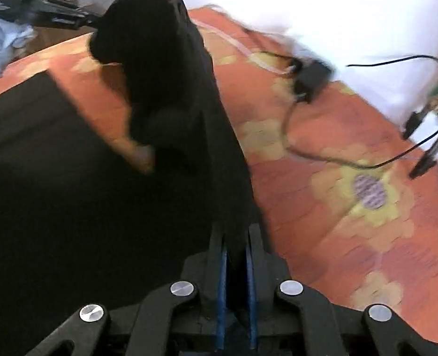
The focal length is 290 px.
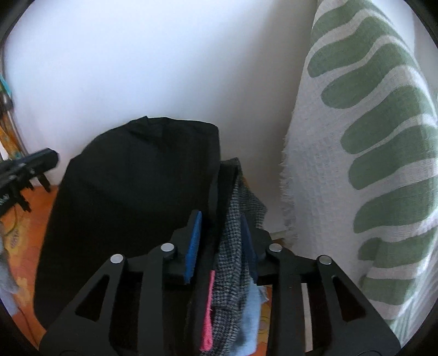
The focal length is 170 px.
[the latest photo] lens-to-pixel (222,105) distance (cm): 22
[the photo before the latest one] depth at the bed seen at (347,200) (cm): 33
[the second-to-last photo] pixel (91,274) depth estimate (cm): 24
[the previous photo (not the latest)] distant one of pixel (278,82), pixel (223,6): pixel (223,6)
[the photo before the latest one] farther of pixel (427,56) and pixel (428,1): pixel (427,56)
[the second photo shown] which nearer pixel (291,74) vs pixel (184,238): pixel (184,238)
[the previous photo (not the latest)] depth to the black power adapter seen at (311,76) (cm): 41
